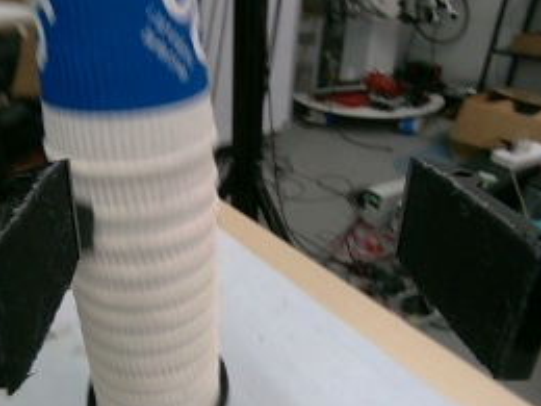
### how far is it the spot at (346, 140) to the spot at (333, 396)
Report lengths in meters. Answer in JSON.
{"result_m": 2.44}

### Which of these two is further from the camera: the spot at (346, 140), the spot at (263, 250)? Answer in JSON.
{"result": "spot at (346, 140)"}

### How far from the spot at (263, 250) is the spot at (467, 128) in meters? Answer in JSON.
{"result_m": 2.22}

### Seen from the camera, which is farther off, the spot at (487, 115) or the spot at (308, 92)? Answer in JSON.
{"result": "spot at (308, 92)"}

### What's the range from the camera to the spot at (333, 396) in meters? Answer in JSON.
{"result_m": 0.44}

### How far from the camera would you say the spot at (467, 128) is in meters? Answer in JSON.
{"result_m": 2.56}

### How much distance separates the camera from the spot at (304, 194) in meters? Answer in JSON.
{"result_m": 2.17}

